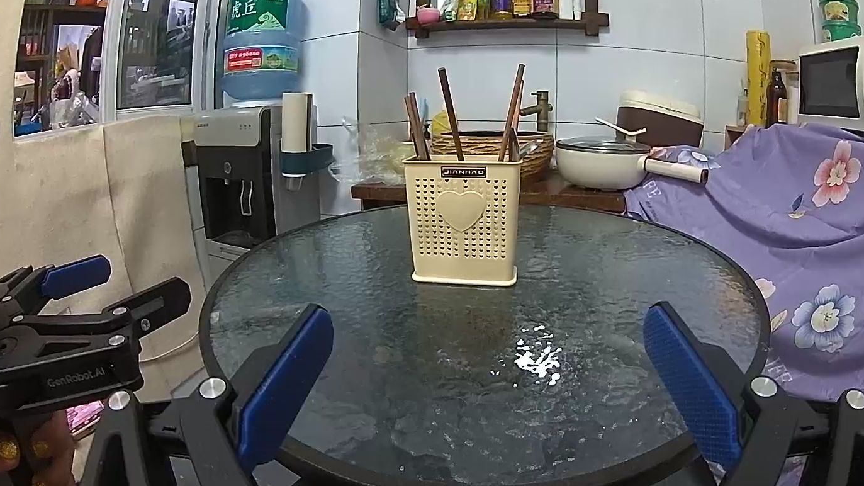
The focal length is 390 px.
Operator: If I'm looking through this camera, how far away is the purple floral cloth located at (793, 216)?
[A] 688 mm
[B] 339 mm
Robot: A
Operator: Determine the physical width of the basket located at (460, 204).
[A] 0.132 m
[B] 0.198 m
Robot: A
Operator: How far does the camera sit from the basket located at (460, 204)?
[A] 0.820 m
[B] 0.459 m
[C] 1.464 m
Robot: B
